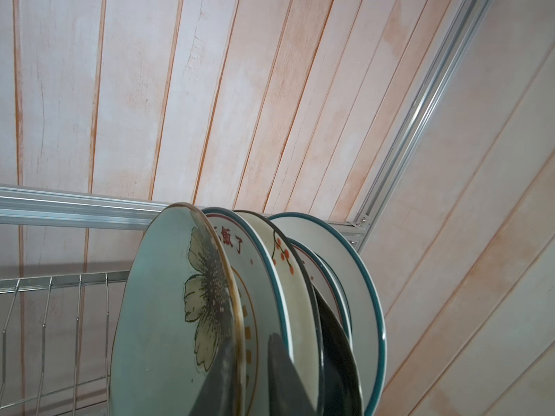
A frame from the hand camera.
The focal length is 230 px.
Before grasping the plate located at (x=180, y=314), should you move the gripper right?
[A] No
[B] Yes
[A]
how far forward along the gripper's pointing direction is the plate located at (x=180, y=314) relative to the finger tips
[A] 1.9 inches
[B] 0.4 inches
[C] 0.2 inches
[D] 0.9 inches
[A]
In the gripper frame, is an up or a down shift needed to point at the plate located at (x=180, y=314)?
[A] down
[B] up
[A]
